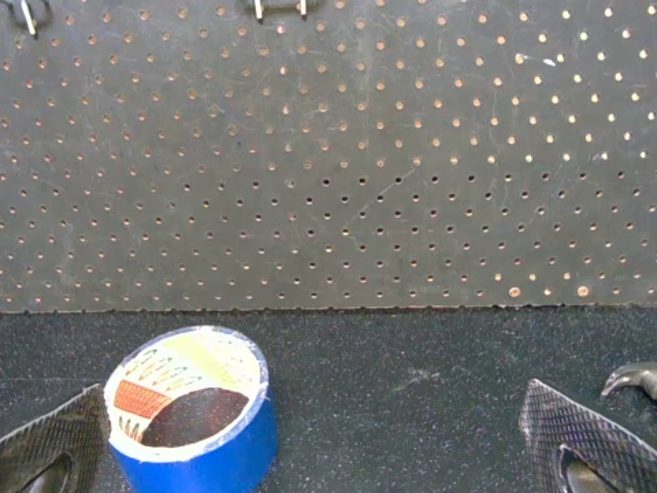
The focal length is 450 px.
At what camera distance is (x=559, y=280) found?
34.4 cm

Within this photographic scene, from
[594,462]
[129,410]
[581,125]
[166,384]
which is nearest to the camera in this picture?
[594,462]

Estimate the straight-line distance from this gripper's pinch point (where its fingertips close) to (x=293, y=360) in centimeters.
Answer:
22.4

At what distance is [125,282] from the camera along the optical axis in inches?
14.17

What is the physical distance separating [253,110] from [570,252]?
252mm

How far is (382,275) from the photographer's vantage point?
13.72 inches

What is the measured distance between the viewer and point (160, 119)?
31.2 cm

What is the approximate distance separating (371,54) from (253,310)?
210mm

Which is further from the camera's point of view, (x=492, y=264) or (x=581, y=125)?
(x=492, y=264)

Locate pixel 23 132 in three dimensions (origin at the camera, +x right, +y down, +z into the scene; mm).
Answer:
(-222, -83, 318)

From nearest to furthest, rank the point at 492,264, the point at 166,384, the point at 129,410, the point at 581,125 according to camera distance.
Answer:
the point at 129,410 < the point at 166,384 < the point at 581,125 < the point at 492,264

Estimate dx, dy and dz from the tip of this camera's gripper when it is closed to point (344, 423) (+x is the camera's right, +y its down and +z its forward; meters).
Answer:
(0.012, 0.076, 0.170)

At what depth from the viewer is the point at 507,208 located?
1.069ft

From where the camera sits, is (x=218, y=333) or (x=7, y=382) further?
(x=7, y=382)

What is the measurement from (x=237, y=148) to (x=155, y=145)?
0.060m

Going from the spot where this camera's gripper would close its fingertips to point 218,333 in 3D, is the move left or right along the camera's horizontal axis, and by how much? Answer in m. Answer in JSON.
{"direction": "left", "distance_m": 0.060}

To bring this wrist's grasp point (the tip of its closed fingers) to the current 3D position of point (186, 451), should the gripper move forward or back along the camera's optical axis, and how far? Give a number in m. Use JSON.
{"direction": "forward", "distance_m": 0.103}

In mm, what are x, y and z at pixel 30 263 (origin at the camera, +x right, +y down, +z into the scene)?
(-244, 14, 357)

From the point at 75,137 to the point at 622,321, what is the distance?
424 mm

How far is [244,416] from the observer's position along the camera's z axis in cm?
22.0

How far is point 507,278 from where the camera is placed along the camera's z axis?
13.61 inches

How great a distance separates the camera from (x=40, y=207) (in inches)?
13.35

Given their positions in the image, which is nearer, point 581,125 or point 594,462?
point 594,462

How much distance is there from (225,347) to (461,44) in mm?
239

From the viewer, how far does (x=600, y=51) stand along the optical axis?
0.288 meters

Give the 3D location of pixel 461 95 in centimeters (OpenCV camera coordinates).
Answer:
(8.8, -10.0, 29.9)

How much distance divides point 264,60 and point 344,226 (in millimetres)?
127
